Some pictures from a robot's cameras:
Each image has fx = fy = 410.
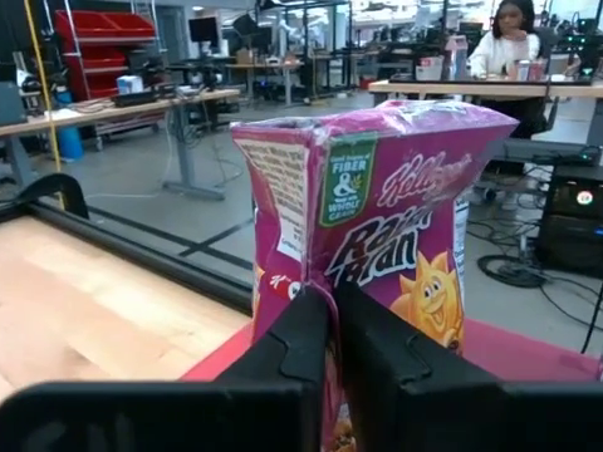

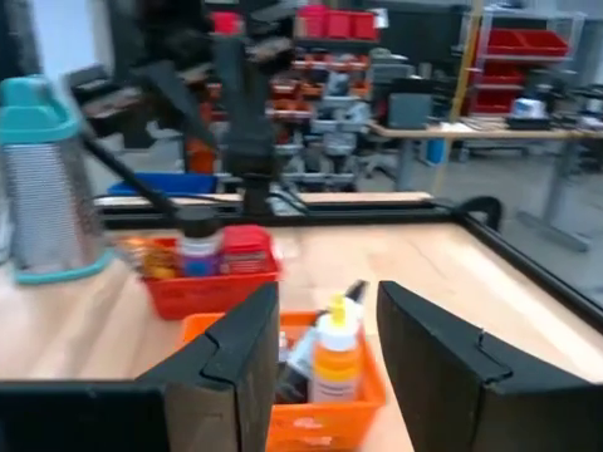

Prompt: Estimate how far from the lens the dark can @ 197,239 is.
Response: ~0.43 m.

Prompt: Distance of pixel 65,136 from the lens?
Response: ~0.49 m.

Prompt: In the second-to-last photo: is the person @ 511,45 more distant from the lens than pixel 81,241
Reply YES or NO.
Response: YES.

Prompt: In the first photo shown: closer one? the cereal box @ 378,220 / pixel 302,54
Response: The cereal box @ 378,220.

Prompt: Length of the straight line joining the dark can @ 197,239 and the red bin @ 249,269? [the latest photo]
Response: ~0.06 m.

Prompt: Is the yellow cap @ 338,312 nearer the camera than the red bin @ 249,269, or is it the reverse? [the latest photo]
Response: The yellow cap.

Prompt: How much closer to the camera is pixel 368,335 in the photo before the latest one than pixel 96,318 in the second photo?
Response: 0.37 m.

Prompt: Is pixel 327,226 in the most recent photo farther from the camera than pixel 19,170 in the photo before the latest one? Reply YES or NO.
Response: NO.

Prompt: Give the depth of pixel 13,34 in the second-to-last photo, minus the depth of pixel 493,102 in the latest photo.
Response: -1.13 m.

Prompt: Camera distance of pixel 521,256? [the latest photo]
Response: ~0.60 m.

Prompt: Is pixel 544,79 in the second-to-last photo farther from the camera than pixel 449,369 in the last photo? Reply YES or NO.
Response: YES.

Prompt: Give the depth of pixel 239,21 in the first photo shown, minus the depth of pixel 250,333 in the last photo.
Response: 4.93 m.

